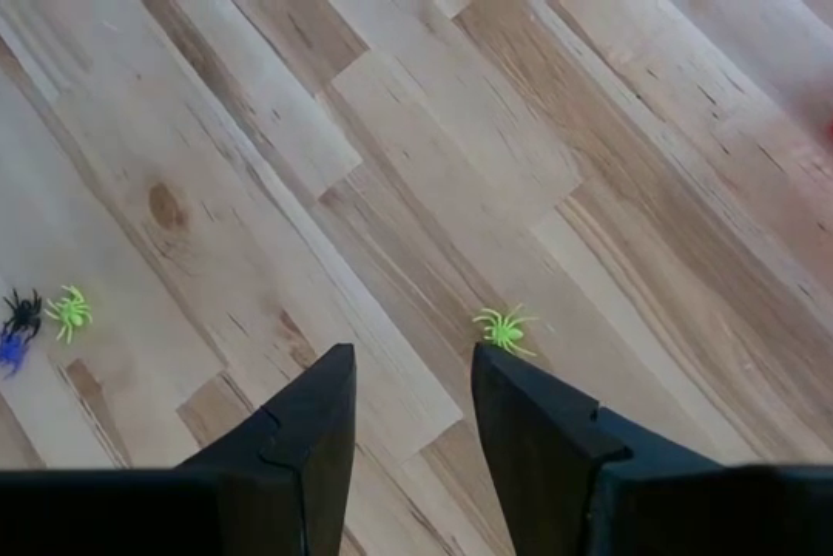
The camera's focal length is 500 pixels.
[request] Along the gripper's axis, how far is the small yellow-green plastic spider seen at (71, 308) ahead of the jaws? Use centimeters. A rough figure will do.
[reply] 18 centimeters
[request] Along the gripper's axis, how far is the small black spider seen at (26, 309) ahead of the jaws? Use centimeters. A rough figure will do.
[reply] 19 centimeters
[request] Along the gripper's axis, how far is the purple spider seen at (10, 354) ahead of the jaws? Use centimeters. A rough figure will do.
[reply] 18 centimeters
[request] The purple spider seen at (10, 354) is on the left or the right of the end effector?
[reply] Left
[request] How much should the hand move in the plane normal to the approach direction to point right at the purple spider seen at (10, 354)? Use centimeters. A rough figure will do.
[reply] Left by 24 centimeters and down by 10 centimeters
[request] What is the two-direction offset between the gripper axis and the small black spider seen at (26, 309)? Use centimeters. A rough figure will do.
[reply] Left by 23 centimeters and down by 7 centimeters
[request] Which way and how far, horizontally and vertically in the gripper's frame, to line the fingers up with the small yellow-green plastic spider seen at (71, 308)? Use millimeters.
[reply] Left by 195 millimeters and down by 69 millimeters
